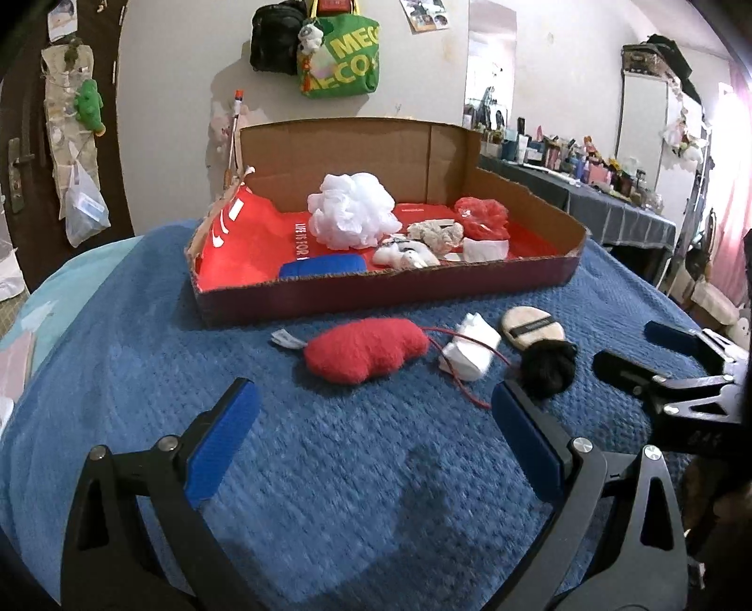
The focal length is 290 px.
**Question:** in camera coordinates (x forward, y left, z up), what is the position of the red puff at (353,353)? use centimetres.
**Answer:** 15.7, 1.1, -2.9

